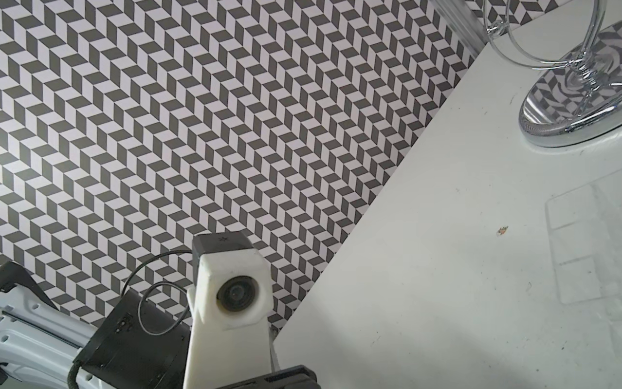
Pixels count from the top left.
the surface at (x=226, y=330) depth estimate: 15.7cm
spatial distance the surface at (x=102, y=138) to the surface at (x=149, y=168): 8.5cm
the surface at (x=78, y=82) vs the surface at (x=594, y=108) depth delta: 18.2cm
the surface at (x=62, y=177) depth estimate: 52.9cm
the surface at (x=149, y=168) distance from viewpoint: 57.1cm
